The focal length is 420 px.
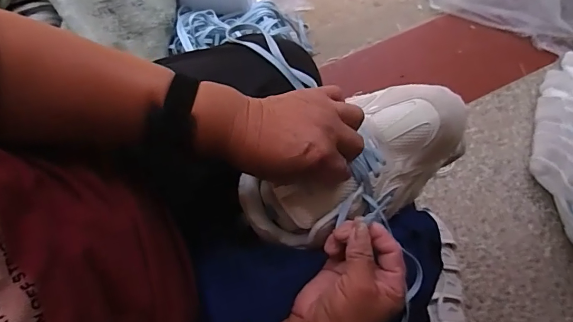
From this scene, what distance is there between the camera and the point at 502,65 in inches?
38.89

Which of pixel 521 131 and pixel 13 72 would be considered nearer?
pixel 13 72

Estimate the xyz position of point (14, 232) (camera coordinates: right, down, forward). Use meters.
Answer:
(-0.152, 0.040, 0.224)

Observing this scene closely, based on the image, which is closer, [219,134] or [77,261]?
[77,261]

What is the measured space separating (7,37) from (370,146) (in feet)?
1.04

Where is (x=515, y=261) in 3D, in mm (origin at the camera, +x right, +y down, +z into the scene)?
(471, 208, 888)

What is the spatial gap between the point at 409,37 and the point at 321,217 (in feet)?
2.36

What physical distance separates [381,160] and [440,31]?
27.00 inches

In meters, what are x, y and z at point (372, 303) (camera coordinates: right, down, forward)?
(0.066, 0.110, 0.326)

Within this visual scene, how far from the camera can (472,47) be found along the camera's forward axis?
38.63 inches

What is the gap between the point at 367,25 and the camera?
999 millimetres

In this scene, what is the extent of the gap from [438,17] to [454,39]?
0.06 metres

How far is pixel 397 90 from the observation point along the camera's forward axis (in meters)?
0.45

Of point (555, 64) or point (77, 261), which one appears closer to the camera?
point (77, 261)

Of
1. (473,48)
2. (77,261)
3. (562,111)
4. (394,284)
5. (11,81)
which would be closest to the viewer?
(77,261)

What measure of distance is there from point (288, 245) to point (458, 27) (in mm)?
789

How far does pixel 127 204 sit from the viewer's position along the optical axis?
0.34 metres

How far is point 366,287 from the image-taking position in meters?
0.33

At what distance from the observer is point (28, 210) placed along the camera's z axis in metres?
0.24

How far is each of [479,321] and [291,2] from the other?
0.75 m

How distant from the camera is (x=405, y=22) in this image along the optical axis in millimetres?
1004

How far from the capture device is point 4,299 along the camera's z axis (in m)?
0.21

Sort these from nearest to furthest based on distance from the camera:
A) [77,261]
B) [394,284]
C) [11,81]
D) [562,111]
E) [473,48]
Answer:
[77,261] < [11,81] < [394,284] < [562,111] < [473,48]
